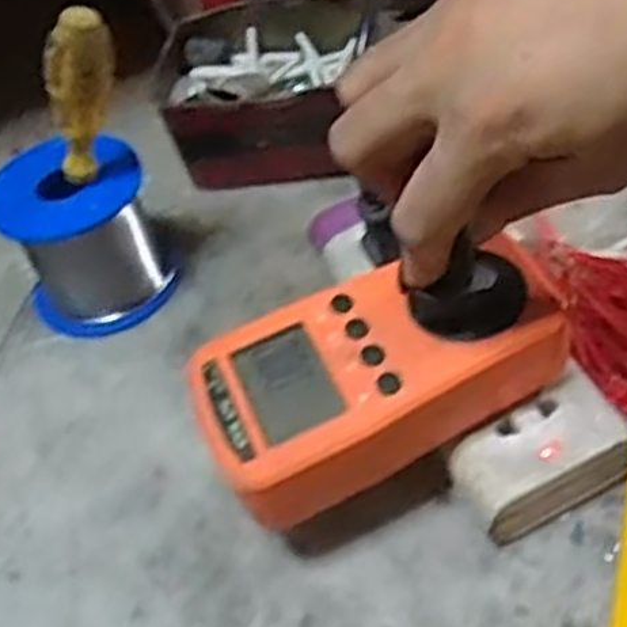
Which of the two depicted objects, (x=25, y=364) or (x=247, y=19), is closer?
(x=25, y=364)

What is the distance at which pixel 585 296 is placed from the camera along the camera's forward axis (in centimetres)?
39.5

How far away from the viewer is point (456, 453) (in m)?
0.345

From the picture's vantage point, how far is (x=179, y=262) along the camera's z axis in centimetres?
47.2

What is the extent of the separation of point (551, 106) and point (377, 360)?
0.117 meters

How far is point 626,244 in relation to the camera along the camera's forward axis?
426 millimetres

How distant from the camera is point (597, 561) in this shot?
1.085ft

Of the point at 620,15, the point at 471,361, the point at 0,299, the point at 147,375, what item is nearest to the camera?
the point at 620,15

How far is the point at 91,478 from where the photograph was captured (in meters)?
0.395

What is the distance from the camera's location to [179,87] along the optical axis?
50.8 cm

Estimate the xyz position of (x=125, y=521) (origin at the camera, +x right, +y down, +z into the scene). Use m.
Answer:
(-0.069, 0.077, 0.380)

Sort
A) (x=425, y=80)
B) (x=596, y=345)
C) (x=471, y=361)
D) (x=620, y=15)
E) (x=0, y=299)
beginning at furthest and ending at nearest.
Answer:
(x=0, y=299)
(x=596, y=345)
(x=471, y=361)
(x=425, y=80)
(x=620, y=15)

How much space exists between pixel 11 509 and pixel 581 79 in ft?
0.893

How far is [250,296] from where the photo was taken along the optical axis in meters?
0.448

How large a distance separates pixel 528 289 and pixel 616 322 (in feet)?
0.240

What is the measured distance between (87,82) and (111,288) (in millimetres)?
104

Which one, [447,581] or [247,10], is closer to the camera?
[447,581]

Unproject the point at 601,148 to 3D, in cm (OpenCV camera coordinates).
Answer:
(7.9, -4.5, 25.3)

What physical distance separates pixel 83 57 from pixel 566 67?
202 millimetres

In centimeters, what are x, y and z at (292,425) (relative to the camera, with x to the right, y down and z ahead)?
(-0.6, 3.6, 32.2)

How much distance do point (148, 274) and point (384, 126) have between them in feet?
0.692

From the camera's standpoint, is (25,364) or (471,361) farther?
(25,364)

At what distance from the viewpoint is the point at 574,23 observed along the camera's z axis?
239mm
